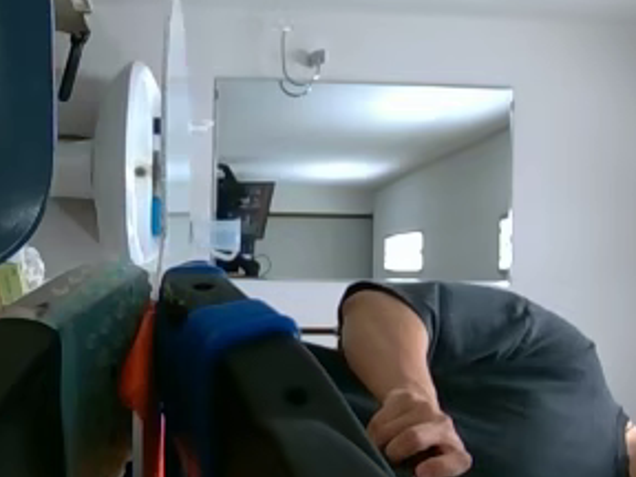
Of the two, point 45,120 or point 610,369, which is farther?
point 610,369

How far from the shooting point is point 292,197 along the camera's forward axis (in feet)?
10.130

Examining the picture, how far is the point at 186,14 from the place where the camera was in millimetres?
2550

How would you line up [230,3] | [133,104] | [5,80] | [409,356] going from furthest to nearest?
[230,3] > [133,104] > [409,356] > [5,80]

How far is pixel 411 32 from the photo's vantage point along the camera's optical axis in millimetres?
2597

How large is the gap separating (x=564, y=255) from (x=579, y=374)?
1.546 m

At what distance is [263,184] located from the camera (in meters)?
2.964

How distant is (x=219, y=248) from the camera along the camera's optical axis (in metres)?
2.617

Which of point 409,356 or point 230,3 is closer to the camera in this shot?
point 409,356

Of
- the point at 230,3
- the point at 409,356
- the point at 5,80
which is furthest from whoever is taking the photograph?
the point at 230,3

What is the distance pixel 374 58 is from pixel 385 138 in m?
0.418

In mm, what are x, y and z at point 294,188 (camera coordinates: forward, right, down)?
(3088, -88, -174)

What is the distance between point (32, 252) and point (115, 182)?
0.277 m

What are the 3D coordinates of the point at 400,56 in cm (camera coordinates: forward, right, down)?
(259.3, 23.7, -53.3)

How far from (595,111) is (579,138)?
90mm

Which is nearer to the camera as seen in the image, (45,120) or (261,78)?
(45,120)

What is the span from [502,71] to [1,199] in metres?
2.224

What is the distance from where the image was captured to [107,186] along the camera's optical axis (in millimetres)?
2188

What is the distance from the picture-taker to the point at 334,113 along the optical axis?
274.1 centimetres

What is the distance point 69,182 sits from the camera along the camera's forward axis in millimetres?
2295

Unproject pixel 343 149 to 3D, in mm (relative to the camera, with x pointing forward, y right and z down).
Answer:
(3056, 82, -310)

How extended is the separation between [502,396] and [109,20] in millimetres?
1879

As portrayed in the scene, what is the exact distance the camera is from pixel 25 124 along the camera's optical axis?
1.853 ft
